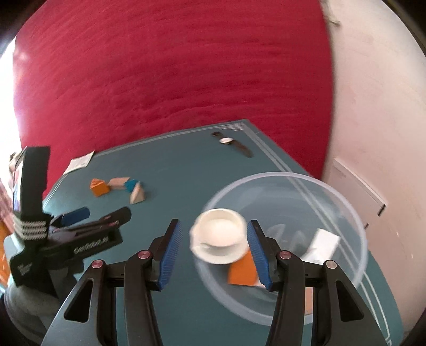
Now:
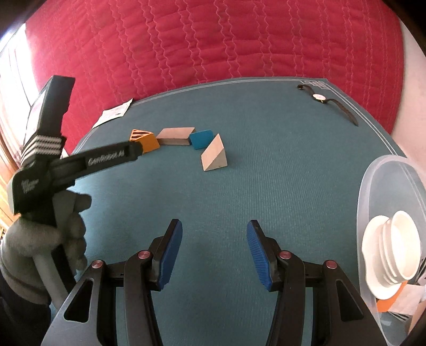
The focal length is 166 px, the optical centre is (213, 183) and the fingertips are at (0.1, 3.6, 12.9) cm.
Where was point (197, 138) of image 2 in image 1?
[129, 185]
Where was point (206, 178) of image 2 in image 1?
[131, 210]
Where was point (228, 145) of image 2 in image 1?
[147, 187]
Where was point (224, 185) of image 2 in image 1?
[140, 211]
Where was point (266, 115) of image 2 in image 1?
[180, 162]
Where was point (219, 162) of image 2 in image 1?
[139, 198]
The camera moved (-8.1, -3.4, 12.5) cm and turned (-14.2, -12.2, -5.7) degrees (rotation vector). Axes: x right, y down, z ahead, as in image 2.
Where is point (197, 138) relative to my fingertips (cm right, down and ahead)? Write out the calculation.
In image 1: (129, 185)
Lens distortion: too large to triangulate
Depth ~ 21.0 cm
Right of the camera = (x - centre x) * depth / focal length = (197 - 213) * 21.0 / 166 = -2.0 cm
Down from the camera = (y - centre y) * depth / focal length = (138 - 183) * 21.0 / 166 = -5.7 cm
Offset = (right, down, depth) - fingertips = (-2.0, -5.7, 21.0) - (0.1, 3.6, 12.9) = (-2.1, -9.3, 8.1) cm
Is that point where the fingertips would close? no
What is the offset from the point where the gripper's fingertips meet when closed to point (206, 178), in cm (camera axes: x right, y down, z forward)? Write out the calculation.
In image 1: (131, 210)
Lens distortion: too large to triangulate
Depth ~ 18.6 cm
Right of the camera = (x - centre x) * depth / focal length = (206 - 213) * 18.6 / 166 = -0.8 cm
Down from the camera = (y - centre y) * depth / focal length = (178 - 183) * 18.6 / 166 = -0.6 cm
Offset = (right, down, depth) - fingertips = (-0.8, -0.6, 18.6) - (0.1, 3.6, 12.9) = (-0.9, -4.2, 5.7) cm
Is that point where the fingertips would close? no
